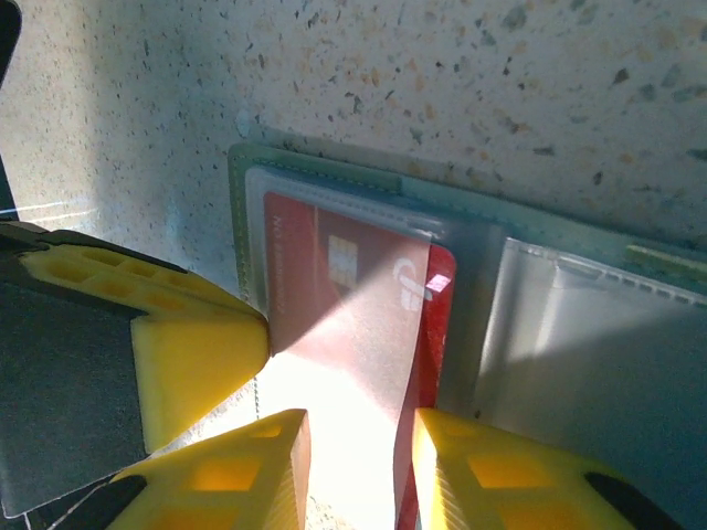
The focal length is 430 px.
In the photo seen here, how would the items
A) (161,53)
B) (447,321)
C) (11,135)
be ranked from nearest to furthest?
(447,321) < (161,53) < (11,135)

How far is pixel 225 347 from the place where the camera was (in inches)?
4.47

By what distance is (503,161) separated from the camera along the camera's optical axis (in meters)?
0.075

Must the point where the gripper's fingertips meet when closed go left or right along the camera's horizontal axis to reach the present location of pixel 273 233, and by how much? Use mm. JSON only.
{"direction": "left", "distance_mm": 23}

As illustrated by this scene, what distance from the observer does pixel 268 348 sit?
0.129 meters

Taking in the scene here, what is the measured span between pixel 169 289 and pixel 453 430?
0.273 ft

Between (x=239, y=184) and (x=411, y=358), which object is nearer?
(x=411, y=358)

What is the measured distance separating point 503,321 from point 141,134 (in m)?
0.168

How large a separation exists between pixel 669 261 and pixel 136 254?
0.445 feet

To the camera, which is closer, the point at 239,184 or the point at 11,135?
the point at 239,184

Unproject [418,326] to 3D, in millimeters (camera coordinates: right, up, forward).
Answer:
(13, -12, 89)

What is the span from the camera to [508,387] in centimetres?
8.3

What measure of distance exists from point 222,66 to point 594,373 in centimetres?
12.3

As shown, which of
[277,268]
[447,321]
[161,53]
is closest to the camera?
[447,321]

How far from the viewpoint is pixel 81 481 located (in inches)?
3.96

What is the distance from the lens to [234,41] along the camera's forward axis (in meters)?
0.119

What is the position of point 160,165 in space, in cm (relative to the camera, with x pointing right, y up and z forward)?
(-7.9, 4.3, 17.5)

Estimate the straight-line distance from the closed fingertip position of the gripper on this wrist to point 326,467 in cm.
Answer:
5.3

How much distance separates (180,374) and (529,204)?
86 millimetres

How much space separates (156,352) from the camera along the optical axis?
0.320 feet

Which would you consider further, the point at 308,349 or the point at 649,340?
the point at 308,349

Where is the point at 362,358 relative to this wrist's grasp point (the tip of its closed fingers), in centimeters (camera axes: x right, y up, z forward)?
(0.0, 1.3, 1.1)

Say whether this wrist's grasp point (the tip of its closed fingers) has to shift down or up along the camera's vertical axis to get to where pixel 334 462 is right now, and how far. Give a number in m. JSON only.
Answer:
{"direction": "down", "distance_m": 0.024}

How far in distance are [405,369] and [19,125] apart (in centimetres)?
40.4

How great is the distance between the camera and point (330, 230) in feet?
0.325

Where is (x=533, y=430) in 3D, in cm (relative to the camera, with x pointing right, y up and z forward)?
(3.4, -3.1, 8.2)

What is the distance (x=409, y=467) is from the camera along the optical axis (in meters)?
0.105
